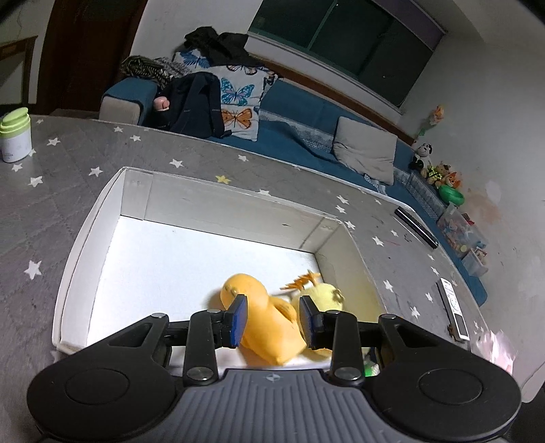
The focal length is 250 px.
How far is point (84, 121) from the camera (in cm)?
37.0
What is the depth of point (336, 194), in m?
0.561
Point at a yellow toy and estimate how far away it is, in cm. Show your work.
Pixel: (271, 334)
Edges: (220, 291), (302, 351)
Apparent size = sqrt((302 - 220)^2 + (351 - 291)^2) = 102 px
Actual size: about 8.8 cm
Distance = focal length * actual size / apparent size = 250 * 8.8 / 102 = 21.6 cm
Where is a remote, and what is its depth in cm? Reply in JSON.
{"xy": [415, 225], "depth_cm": 64.3}
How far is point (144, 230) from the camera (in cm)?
26.4
